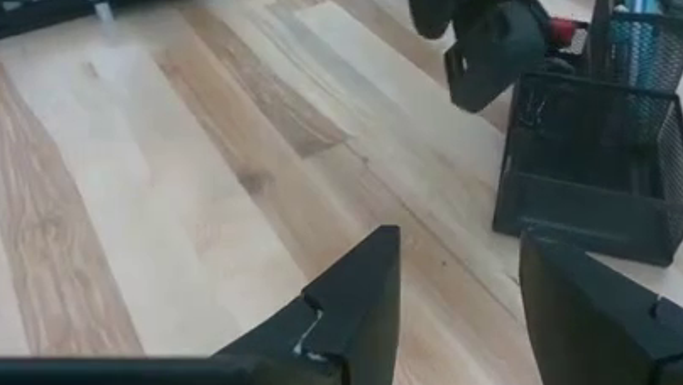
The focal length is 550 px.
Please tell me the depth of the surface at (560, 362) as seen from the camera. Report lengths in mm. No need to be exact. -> Roughly 84 mm.
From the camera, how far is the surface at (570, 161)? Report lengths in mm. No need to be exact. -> Roughly 363 mm.
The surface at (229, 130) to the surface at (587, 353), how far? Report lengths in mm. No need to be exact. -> Roughly 361 mm.
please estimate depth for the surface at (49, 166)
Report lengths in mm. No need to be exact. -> Roughly 396 mm.
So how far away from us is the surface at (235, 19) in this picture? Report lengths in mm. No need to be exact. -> Roughly 518 mm.
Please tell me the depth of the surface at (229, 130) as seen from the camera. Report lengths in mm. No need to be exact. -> Roughly 410 mm.
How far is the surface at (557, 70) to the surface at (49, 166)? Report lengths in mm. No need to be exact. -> Roughly 379 mm.
